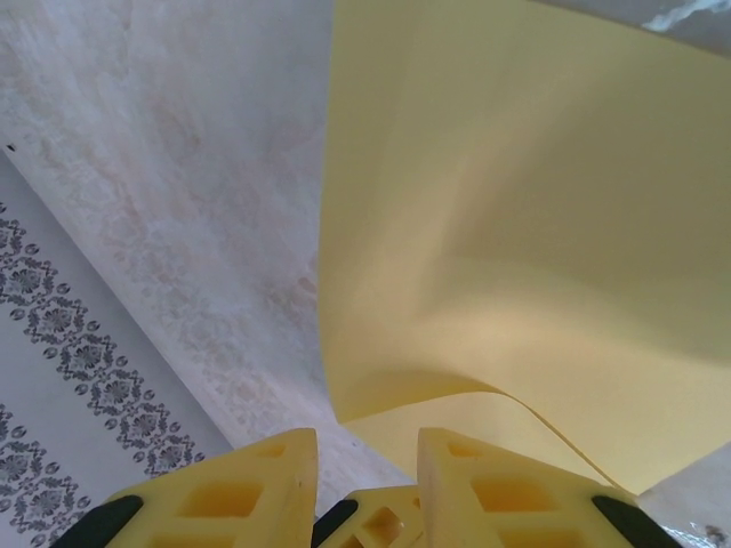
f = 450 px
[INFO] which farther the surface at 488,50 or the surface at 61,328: surface at 61,328
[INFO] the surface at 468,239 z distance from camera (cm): 10.4
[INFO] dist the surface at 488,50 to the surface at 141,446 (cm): 66.3
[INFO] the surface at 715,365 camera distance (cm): 8.1
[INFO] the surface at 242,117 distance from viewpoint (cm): 13.9
